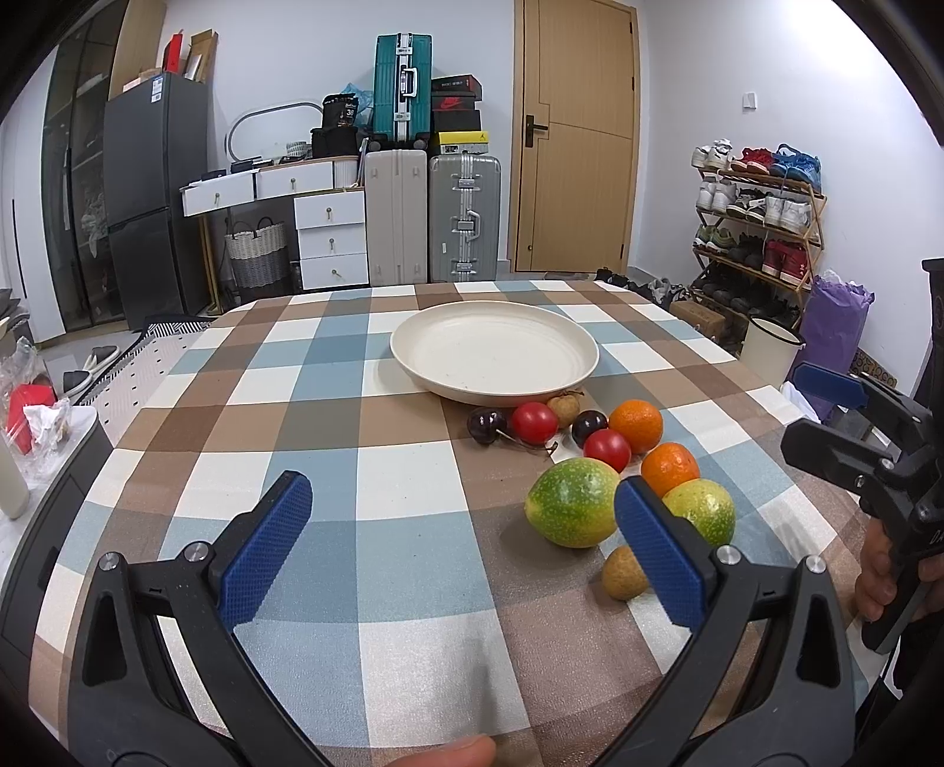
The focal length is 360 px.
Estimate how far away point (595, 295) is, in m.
0.556
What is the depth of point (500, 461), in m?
0.236
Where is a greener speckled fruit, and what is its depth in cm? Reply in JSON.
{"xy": [568, 504], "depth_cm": 15.6}
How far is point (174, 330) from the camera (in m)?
1.499
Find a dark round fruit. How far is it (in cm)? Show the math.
Location: (588, 422)
Edges: (572, 438), (602, 413)
Apparent span = √((602 − 572)² + (438 − 413)²) = 39 px
Physical span ≈ 2.7 cm
Distance = focal length × physical span / apparent span = 360 × 2.7 / 39 = 24.9 cm
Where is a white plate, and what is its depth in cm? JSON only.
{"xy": [477, 353], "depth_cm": 36.2}
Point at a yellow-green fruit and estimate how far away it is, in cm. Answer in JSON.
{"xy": [702, 501], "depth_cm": 14.0}
